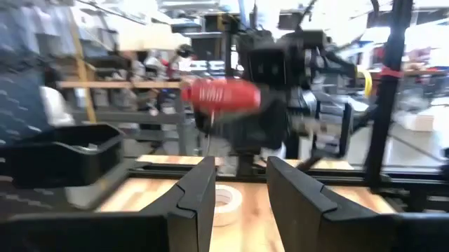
<question>The small black bin @ (50,160) is how far from the camera? Roughly is fine.</question>
<answer>About 25 cm.</answer>
<question>How far left/right must the TCP travel to sit in line with the small black bin @ (50,160)? Roughly is fine.</question>
<answer>Left: 20 cm.</answer>
